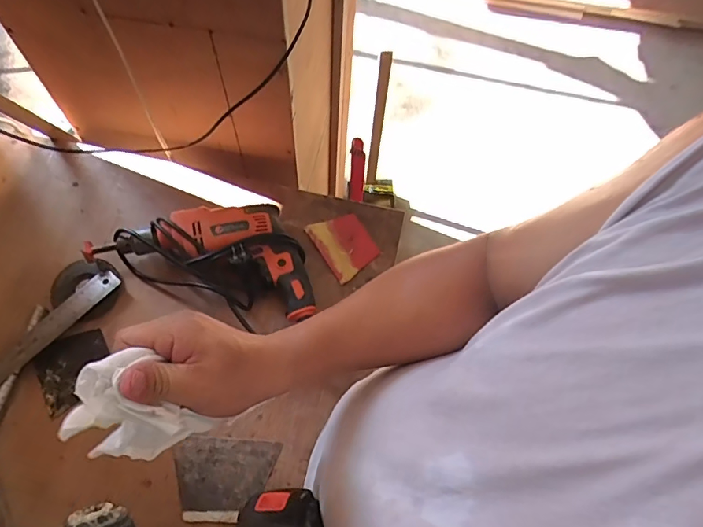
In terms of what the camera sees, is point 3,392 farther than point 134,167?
No

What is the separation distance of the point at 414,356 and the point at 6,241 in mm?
685

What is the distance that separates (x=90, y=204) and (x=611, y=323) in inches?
30.00

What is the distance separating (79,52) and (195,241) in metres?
0.320

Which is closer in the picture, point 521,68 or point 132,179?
point 132,179

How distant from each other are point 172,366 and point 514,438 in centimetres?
21.1

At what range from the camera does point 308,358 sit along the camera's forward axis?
0.353 metres

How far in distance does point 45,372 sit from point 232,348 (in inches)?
17.78

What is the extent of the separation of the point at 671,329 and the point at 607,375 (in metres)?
0.032

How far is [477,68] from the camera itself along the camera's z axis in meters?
2.278

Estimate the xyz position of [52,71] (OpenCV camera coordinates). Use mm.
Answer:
(-460, -293, 702)

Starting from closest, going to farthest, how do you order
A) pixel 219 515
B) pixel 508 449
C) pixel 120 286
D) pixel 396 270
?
1. pixel 508 449
2. pixel 396 270
3. pixel 219 515
4. pixel 120 286

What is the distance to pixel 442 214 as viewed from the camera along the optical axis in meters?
2.633

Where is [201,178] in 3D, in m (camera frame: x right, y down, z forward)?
(-0.252, -0.141, 0.772)

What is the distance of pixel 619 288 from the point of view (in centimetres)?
23.2

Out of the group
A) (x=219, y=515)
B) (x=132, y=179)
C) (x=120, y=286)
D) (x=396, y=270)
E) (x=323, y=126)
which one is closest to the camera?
(x=396, y=270)

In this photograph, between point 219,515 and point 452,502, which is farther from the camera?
point 219,515

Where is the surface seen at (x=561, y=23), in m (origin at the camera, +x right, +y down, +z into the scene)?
(1.028, -1.179, 2.425)

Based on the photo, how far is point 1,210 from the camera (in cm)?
73.3

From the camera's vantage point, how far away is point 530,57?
2.403 meters

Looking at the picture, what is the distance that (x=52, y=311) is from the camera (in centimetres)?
62.9

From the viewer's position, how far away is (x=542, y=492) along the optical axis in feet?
0.721

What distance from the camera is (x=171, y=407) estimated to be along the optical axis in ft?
0.976
